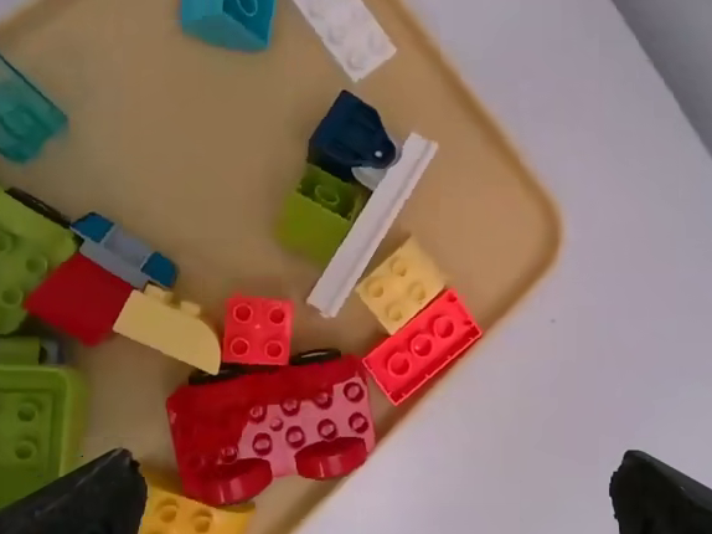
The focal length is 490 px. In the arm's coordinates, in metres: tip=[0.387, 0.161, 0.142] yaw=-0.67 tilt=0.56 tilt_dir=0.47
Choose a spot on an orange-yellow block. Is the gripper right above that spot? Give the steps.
Orange-yellow block: pixel (189, 529)
Spot straight below the gripper: (297, 390)
Gap right in the picture: about -0.050 m
Gap up in the picture: about -0.065 m
Picture right, in the arm's axes = (cos(yaw), sin(yaw)) = (cos(-0.67), sin(-0.67)) = (0.784, -0.621)
Picture up, in the arm's axes = (-sin(yaw), cos(yaw)) = (0.621, 0.784)
Move = gap right * picture right + gap up * picture up = -0.050 * (0.784, -0.621) + (-0.065) * (0.621, 0.784) = (-0.080, -0.020) m
New position = tip + move = (0.387, 0.161) + (-0.080, -0.020) = (0.307, 0.141) m
Length of the move = sqrt((-0.080)^2 + (-0.020)^2) = 0.082 m
Lined up (within 0.02 m)? 0.082 >= 0.02, so no
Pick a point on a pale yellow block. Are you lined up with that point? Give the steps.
Pale yellow block: pixel (402, 285)
Spot straight below the gripper: (297, 390)
Gap right in the picture: about 0.054 m
Gap up in the picture: about 0.052 m
Picture right, in the arm's axes = (cos(yaw), sin(yaw)) = (cos(-0.67), sin(-0.67)) = (0.784, -0.621)
Picture up, in the arm's axes = (-sin(yaw), cos(yaw)) = (0.621, 0.784)
Move = gap right * picture right + gap up * picture up = 0.054 * (0.784, -0.621) + 0.052 * (0.621, 0.784) = (0.075, 0.007) m
New position = tip + move = (0.387, 0.161) + (0.075, 0.007) = (0.462, 0.168) m
Length of the move = sqrt(0.075^2 + 0.007^2) = 0.075 m
Lined up (within 0.02 m)? 0.075 >= 0.02, so no
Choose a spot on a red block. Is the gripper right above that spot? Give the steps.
Red block: pixel (422, 345)
Spot straight below the gripper: (297, 390)
Gap right in the picture: about 0.068 m
Gap up in the picture: about 0.020 m
Picture right, in the arm's axes = (cos(yaw), sin(yaw)) = (cos(-0.67), sin(-0.67)) = (0.784, -0.621)
Picture up, in the arm's axes = (-sin(yaw), cos(yaw)) = (0.621, 0.784)
Move = gap right * picture right + gap up * picture up = 0.068 * (0.784, -0.621) + 0.020 * (0.621, 0.784) = (0.066, -0.027) m
New position = tip + move = (0.387, 0.161) + (0.066, -0.027) = (0.453, 0.134) m
Length of the move = sqrt(0.066^2 + (-0.027)^2) = 0.071 m
Lined up (within 0.02 m)? 0.071 >= 0.02, so no
